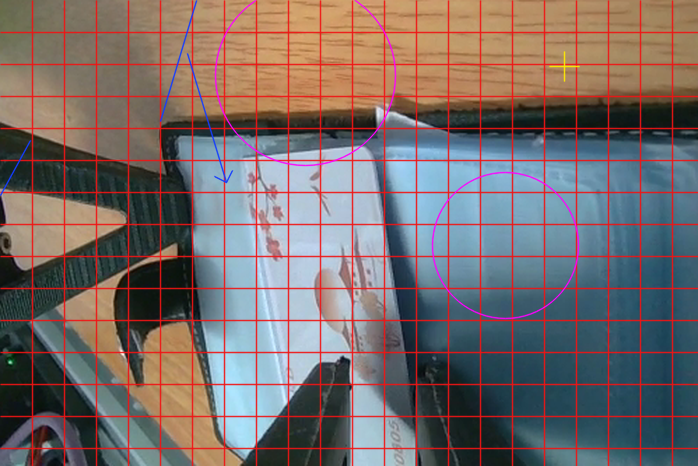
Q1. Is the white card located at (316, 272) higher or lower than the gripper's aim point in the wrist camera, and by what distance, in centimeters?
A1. Up: 1.2 centimeters

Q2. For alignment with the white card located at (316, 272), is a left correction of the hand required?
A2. Yes

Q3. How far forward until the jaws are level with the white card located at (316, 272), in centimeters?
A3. Roughly 1.8 centimeters

